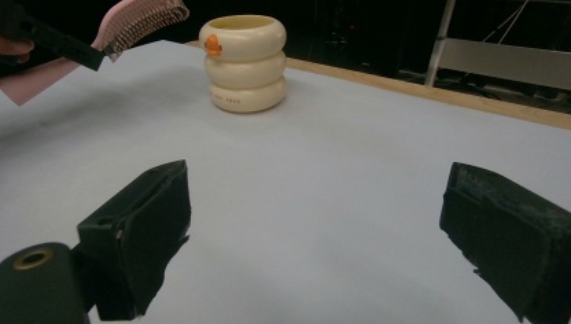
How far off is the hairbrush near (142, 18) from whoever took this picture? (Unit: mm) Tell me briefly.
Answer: The hairbrush near (142, 18) lies at roughly 343 mm from the camera.
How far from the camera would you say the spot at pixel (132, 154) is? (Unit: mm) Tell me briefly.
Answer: The z-distance from the camera to the spot at pixel (132, 154) is 307 mm.
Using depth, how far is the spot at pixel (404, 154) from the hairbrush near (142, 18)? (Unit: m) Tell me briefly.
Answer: The 3D distance between the spot at pixel (404, 154) and the hairbrush near (142, 18) comes to 0.330 m.
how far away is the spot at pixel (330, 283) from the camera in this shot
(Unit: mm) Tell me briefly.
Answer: In this image, the depth of the spot at pixel (330, 283) is roughly 189 mm.
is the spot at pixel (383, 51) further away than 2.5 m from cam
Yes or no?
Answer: no
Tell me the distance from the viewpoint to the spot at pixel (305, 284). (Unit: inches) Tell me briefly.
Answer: Looking through the camera, the spot at pixel (305, 284) is about 7.4 in away.
